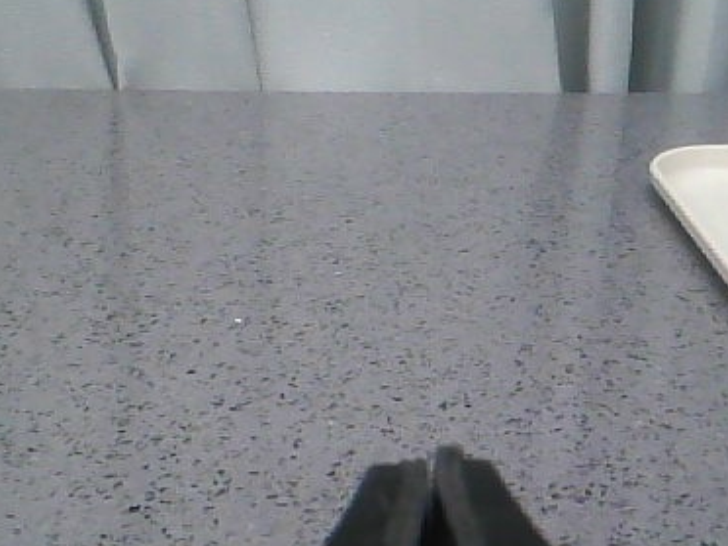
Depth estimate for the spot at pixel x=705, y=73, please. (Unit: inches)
22.7 inches
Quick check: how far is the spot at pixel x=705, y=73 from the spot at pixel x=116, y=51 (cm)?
35.2 centimetres
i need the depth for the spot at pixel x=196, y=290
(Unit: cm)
33.9 centimetres
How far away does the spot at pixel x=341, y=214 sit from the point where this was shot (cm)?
40.3 centimetres
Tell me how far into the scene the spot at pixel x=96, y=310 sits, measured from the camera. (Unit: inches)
12.9 inches
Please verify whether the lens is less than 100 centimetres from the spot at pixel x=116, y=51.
yes
